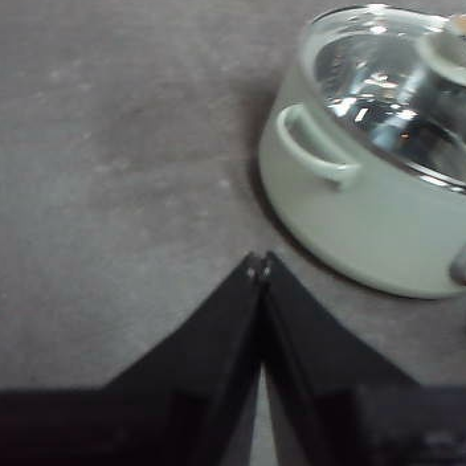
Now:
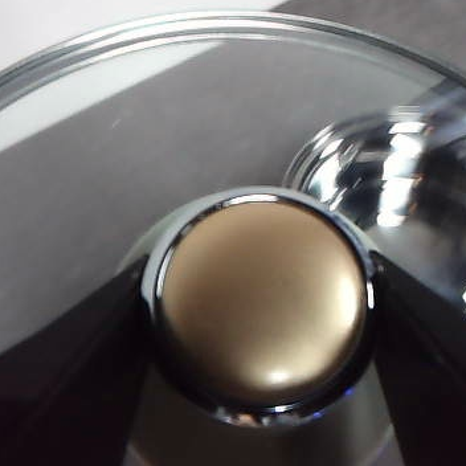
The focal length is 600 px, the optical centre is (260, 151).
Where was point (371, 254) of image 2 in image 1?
on the gripper
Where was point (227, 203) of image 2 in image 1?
moved
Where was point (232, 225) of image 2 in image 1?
moved
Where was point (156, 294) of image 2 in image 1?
moved
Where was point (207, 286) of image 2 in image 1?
moved
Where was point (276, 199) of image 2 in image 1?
moved
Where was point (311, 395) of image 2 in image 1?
moved
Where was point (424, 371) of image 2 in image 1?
on the gripper
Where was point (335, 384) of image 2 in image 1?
moved
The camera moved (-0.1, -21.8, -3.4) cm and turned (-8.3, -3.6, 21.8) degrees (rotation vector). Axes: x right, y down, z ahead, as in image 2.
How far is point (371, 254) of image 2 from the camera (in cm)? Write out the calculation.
Match in image 1: it moves with the camera, so can't triangulate
Depth ≈ 12.5 cm
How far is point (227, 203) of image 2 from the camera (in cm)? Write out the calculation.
Match in image 1: it moved, so can't triangulate
Depth ≈ 12.2 cm
